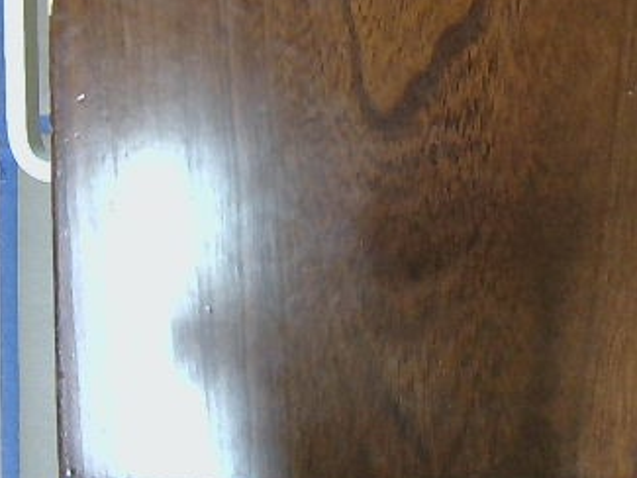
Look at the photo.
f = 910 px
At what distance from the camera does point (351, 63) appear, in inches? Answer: ~10.7 in
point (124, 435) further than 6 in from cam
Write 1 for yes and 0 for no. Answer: 1
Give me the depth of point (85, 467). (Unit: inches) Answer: ~11.7 in
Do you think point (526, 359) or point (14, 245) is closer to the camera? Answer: point (526, 359)
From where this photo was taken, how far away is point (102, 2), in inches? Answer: ~10.7 in
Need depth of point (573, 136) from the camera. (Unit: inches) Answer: ~10.7 in
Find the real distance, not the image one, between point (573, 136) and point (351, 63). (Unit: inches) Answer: ~2.8 in
